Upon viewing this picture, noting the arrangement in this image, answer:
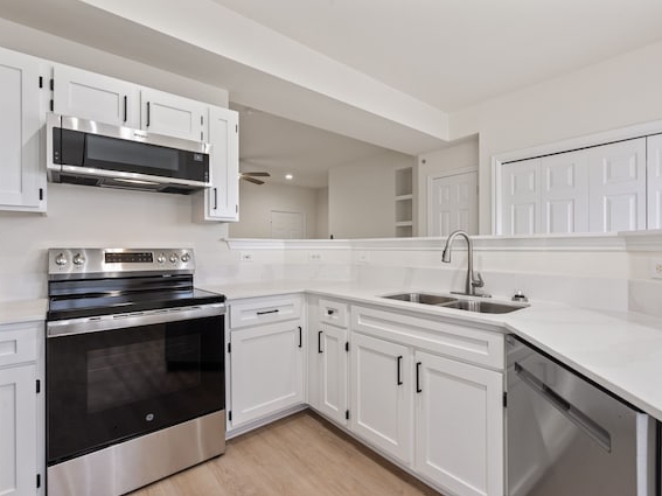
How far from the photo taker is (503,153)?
3.43 m

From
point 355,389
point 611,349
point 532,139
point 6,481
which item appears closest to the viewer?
point 611,349

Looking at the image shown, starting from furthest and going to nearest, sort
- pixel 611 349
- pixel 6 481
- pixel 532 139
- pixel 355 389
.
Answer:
1. pixel 532 139
2. pixel 355 389
3. pixel 6 481
4. pixel 611 349

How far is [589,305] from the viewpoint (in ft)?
5.18

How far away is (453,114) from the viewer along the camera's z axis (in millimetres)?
3831

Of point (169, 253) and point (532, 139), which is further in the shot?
point (532, 139)

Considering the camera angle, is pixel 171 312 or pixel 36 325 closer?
pixel 36 325

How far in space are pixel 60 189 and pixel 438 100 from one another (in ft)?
10.7

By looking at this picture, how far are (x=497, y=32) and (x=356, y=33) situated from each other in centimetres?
100

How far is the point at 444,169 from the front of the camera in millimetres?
4219

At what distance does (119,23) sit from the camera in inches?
72.4

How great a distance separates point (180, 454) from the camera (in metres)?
1.85

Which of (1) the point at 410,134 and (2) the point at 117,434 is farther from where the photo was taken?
(1) the point at 410,134

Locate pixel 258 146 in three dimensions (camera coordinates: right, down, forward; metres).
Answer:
(-1.05, -1.49, 5.14)

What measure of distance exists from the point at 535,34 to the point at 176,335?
306 cm

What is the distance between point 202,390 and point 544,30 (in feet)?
10.6

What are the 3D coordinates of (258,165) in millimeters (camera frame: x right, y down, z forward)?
(-1281, -1484, 6251)

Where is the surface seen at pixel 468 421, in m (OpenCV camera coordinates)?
(0.58, 0.73, 1.43)

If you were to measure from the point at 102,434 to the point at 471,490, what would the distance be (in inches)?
64.8

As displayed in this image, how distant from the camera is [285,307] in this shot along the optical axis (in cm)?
232

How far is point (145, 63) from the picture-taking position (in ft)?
7.37

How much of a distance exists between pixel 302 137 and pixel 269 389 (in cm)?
341

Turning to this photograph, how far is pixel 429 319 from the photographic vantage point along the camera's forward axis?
159 centimetres
